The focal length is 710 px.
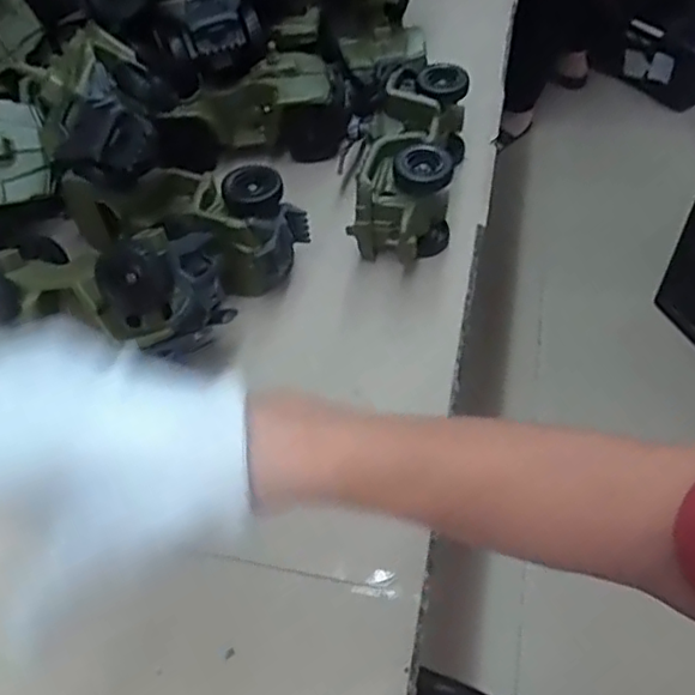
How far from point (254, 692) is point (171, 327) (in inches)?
8.53

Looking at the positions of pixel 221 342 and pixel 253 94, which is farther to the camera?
pixel 253 94

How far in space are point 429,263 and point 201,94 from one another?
25.1 cm

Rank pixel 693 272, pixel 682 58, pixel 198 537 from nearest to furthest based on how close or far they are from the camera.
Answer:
pixel 198 537
pixel 693 272
pixel 682 58

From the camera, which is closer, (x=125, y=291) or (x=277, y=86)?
(x=125, y=291)

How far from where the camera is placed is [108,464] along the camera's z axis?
0.254m

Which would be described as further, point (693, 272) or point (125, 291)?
point (693, 272)

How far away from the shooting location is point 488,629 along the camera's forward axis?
109.3 cm

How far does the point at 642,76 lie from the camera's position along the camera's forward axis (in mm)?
1792

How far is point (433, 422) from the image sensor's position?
324mm

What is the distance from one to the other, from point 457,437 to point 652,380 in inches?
51.32

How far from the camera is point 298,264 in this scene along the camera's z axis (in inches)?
22.57

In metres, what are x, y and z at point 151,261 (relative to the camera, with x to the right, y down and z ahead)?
(-0.120, -0.052, 0.437)

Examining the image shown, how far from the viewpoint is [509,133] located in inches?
67.95

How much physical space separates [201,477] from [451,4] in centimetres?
70.2

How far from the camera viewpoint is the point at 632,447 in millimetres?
344

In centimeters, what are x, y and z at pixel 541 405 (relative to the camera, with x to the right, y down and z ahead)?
(34.9, 10.5, 128.8)

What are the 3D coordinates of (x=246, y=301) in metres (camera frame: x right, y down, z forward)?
(-0.078, -0.036, 0.550)

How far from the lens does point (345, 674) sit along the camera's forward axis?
378 millimetres

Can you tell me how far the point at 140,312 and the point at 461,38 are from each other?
1.616 ft

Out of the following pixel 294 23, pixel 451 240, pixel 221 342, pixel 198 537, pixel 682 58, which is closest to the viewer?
pixel 198 537

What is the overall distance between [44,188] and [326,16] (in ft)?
1.086

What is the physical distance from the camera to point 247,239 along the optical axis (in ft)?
1.672
